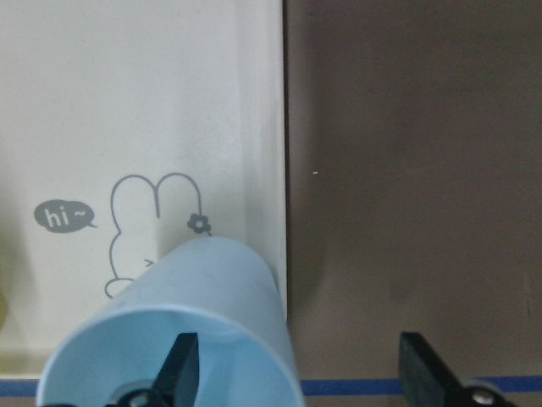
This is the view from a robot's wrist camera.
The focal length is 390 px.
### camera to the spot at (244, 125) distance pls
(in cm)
17.1

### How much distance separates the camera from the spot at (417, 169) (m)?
0.177

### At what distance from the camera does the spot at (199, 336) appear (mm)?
194

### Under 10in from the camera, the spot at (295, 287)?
Yes

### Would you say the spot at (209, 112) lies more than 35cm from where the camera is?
No

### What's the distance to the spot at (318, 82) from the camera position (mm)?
168

